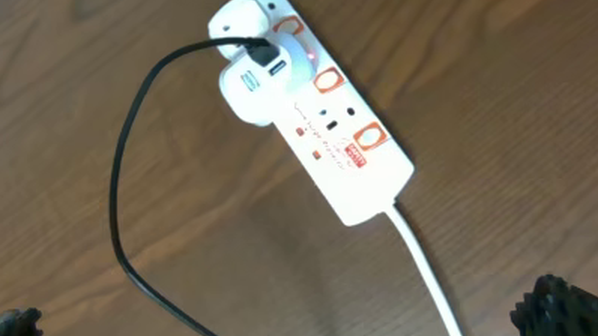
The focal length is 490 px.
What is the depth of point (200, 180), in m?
0.420
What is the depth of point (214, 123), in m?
0.421
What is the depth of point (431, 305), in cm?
35.2
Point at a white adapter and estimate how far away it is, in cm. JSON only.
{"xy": [289, 90], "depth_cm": 34.9}
